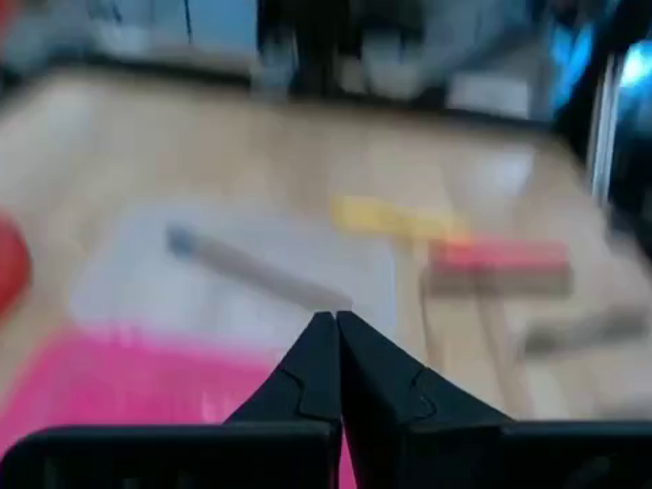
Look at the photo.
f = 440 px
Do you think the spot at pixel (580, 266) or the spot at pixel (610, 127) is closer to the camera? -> The spot at pixel (580, 266).
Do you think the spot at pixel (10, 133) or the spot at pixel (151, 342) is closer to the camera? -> The spot at pixel (151, 342).
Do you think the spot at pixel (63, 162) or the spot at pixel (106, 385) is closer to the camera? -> The spot at pixel (106, 385).
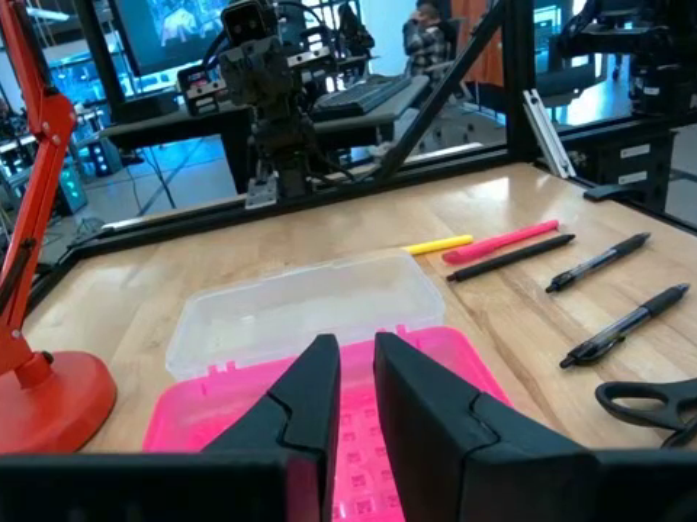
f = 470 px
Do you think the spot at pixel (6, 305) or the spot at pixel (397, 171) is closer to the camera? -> The spot at pixel (6, 305).
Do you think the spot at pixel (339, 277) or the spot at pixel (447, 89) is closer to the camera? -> The spot at pixel (339, 277).
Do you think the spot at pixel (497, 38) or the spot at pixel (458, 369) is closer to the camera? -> The spot at pixel (458, 369).
